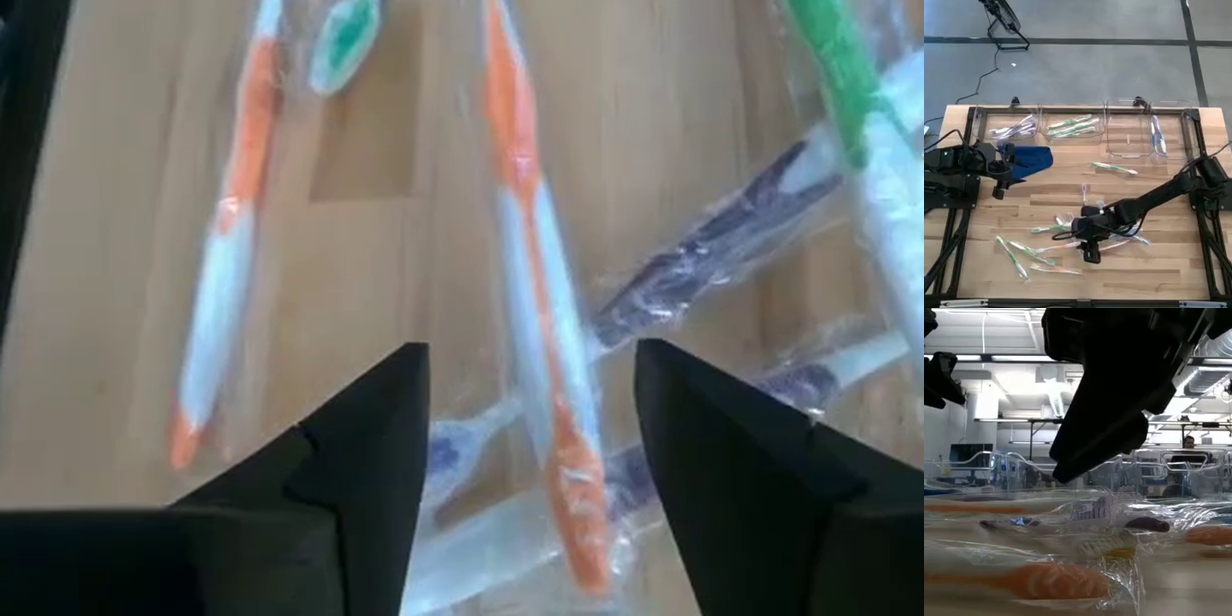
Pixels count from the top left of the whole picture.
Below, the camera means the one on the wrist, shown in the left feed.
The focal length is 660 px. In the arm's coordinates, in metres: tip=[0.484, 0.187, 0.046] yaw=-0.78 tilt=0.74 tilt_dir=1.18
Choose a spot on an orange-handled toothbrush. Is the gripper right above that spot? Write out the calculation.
Orange-handled toothbrush: at (530, 272)
Where the gripper would land: (570, 376)
Error right in the image ≈ -0.008 m
Error up in the image ≈ 0.022 m
Image right, in the arm's axes = (cos(yaw), sin(yaw)) = (cos(-0.78), sin(-0.78)) = (0.711, -0.703)
Image up, in the arm's axes = (-sin(yaw), cos(yaw)) = (0.703, 0.711)
Move = error right × image right + error up × image up = -0.008 × (0.711, -0.703) + 0.022 × (0.703, 0.711) = (0.010, 0.021) m
Goal = tip + move = (0.484, 0.187) + (0.010, 0.021) = (0.494, 0.208) m
Length of the move = √(0.010² + 0.021²) = 0.023 m
Lined up (within 0.02 m)? 0.023 ≥ 0.02, so no
